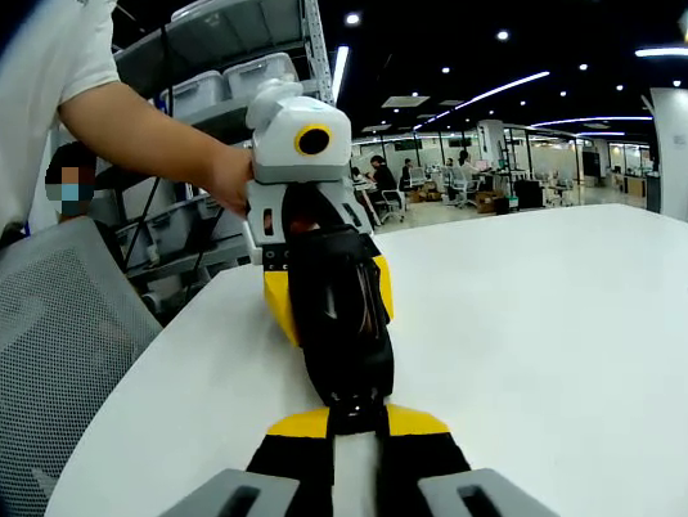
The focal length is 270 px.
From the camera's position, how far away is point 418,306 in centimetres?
22.1

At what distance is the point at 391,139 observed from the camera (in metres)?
5.454

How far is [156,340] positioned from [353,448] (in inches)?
10.22

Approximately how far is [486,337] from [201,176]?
0.971ft

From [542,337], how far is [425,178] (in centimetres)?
568.4

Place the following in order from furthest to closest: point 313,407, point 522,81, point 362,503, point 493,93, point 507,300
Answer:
point 493,93 > point 522,81 > point 507,300 > point 313,407 > point 362,503

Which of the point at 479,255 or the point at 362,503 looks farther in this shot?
the point at 479,255

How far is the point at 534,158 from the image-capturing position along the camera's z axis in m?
4.284

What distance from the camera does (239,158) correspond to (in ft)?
0.775

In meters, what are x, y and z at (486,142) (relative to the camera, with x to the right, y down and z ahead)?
(2.923, -2.503, 4.749)

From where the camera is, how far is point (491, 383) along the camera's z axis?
11.9 centimetres

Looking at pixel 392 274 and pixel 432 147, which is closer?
pixel 392 274

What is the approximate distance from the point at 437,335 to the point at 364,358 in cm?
7.8

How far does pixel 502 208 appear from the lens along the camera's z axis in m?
3.779

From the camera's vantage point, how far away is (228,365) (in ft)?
0.602

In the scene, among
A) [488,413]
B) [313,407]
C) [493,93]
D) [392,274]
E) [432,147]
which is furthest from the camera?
[432,147]

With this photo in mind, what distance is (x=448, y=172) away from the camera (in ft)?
16.013

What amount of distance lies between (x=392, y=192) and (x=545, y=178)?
305.7 centimetres

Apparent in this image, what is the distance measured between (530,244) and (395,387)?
304mm

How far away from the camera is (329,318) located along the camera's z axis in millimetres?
122

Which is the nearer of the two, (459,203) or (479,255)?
(479,255)

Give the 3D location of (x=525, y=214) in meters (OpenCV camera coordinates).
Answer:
(0.402, -0.108, 0.505)

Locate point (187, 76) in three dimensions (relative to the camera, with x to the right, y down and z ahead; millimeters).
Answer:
(-1024, -1197, 1245)
